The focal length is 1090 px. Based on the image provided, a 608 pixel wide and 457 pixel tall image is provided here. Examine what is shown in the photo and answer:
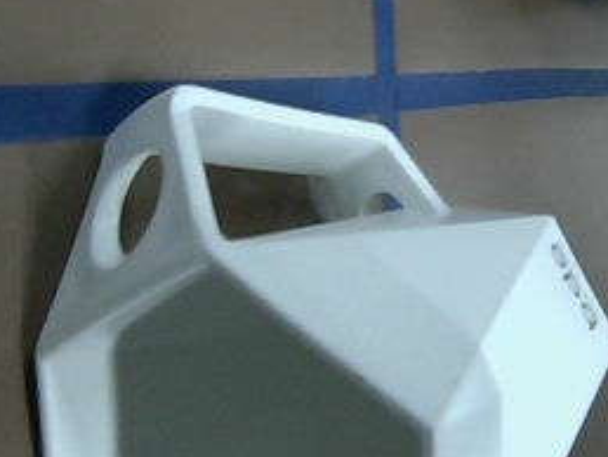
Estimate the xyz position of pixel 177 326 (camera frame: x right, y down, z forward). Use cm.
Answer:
(-2.0, 1.5, 17.8)

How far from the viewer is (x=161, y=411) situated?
0.184 m

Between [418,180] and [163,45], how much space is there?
6.4 centimetres

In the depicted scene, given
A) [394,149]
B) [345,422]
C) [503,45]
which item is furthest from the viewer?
[503,45]

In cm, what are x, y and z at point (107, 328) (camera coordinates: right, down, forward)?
(-3.2, 1.6, 18.6)

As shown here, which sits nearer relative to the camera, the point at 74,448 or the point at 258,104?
the point at 74,448

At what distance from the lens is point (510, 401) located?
0.188 metres

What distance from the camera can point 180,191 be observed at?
0.600ft

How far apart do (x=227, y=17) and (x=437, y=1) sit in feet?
0.286

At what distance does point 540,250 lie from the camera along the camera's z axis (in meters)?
0.225

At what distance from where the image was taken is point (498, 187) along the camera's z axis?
0.331 metres

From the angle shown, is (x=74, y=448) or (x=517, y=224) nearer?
(x=74, y=448)

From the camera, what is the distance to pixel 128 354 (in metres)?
0.186

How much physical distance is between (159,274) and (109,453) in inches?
1.35

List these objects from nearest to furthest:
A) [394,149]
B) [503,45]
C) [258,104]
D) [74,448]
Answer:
[74,448] → [258,104] → [394,149] → [503,45]

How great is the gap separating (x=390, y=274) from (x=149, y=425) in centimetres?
4.6

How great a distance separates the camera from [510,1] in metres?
0.335

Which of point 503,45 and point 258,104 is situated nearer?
point 258,104

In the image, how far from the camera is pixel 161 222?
18.3 cm

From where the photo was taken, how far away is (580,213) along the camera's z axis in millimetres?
381

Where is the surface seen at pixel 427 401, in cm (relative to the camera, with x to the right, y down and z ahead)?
(1.8, 2.6, 16.4)

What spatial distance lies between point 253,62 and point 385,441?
105 mm

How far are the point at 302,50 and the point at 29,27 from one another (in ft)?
0.249
